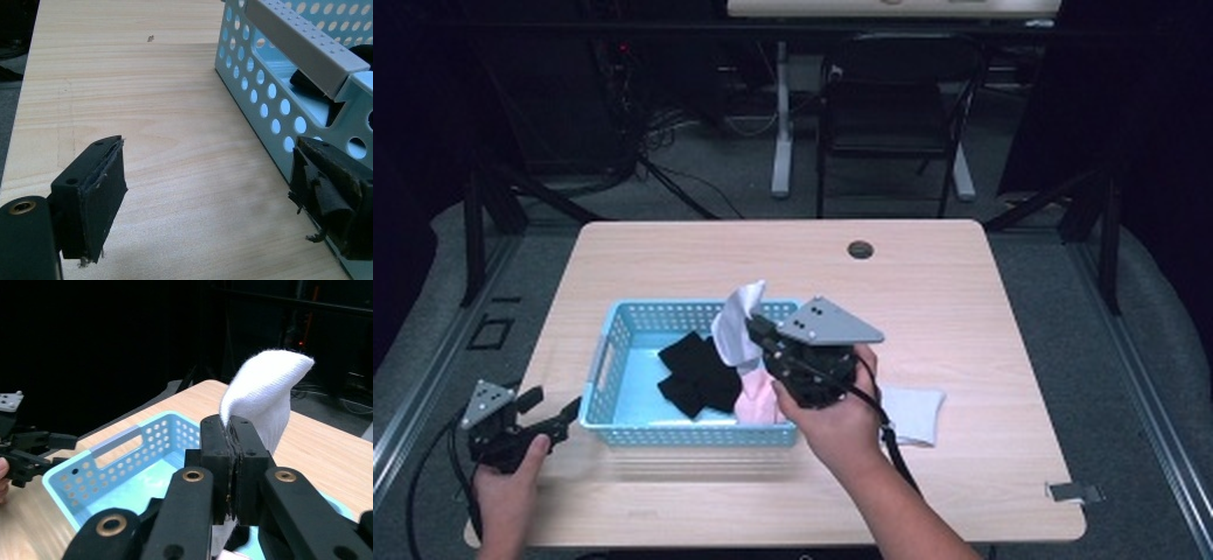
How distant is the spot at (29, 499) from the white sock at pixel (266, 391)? 40.6cm
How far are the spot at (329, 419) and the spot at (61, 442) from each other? 166.6cm
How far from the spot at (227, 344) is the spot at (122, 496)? 135.2cm
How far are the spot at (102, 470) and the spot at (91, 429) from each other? 103.5cm
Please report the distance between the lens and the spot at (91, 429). 133.4cm
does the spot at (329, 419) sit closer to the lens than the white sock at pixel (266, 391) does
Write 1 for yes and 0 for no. 0
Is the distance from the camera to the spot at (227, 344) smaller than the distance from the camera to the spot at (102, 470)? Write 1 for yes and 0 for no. 0
